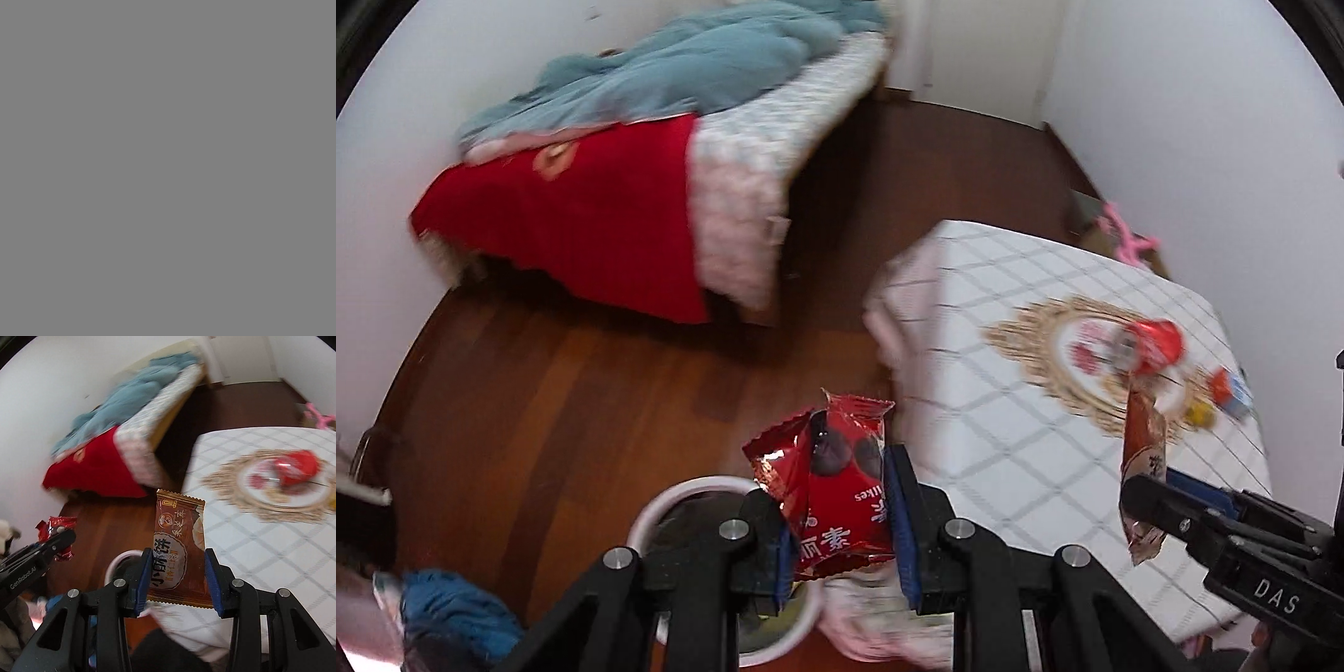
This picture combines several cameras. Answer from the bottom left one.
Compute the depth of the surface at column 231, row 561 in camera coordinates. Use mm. 244
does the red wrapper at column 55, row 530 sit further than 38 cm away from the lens no
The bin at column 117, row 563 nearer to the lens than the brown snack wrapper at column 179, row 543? no
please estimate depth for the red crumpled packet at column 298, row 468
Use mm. 220
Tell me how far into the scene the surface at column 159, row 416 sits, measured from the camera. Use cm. 73.5
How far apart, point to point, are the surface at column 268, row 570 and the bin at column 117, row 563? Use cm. 52.0
